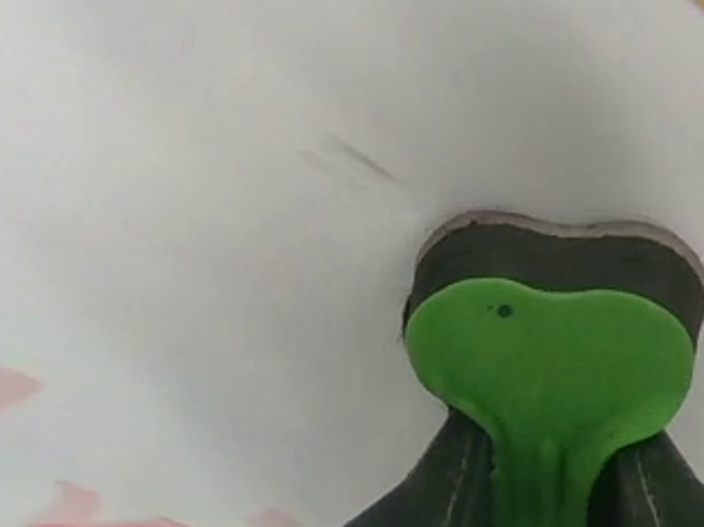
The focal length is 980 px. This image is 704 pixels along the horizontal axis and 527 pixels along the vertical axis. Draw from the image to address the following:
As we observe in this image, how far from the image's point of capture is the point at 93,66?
0.437 feet

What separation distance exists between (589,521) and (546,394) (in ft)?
0.062

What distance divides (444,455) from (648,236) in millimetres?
38

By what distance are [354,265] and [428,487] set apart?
44mm

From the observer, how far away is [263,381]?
162 mm

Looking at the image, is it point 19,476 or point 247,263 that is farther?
point 19,476

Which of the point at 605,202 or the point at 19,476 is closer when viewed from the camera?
the point at 605,202

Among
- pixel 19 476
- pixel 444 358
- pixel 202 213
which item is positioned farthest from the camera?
pixel 19 476

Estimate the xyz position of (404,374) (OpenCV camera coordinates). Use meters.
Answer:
(0.009, 0.017, 0.153)

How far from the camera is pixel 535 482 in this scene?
0.123 meters

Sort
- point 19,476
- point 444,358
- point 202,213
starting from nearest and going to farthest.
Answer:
point 444,358, point 202,213, point 19,476

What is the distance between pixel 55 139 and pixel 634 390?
8.3cm

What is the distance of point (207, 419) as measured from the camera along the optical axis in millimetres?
172

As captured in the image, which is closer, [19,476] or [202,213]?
[202,213]

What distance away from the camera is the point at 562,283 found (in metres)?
0.113

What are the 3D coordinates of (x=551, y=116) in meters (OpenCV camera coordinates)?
(0.024, -0.018, 0.118)

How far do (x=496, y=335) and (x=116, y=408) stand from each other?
0.082m

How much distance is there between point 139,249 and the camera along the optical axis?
15.0cm

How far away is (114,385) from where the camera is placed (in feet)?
0.562

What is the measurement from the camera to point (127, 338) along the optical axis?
6.42 inches

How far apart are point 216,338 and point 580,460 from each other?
6.3cm

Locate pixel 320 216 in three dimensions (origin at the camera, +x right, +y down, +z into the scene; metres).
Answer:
(-0.004, -0.006, 0.138)

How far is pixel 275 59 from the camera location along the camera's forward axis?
125 millimetres
